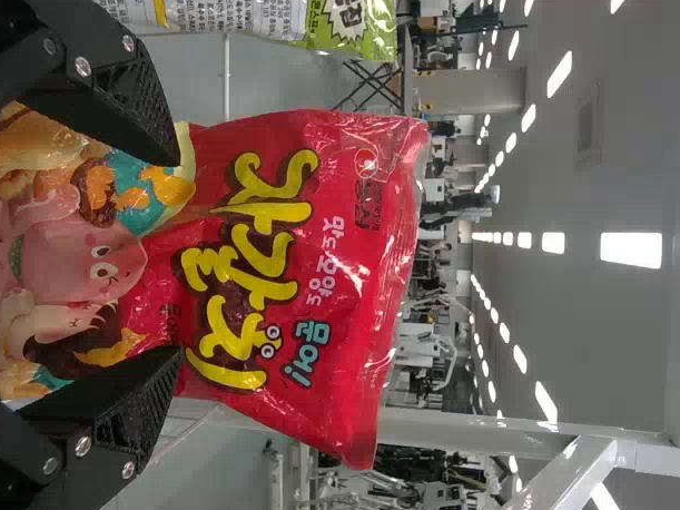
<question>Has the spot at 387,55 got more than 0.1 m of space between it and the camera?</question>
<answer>yes</answer>
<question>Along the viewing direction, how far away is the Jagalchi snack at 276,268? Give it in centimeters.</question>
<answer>about 19.6 cm</answer>
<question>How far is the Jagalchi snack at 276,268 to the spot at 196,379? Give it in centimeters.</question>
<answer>about 6.8 cm</answer>
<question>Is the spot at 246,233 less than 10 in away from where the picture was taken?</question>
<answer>yes</answer>
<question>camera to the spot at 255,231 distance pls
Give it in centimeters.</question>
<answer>about 19.1 cm</answer>
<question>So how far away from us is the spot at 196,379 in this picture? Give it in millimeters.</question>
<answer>about 210 mm</answer>
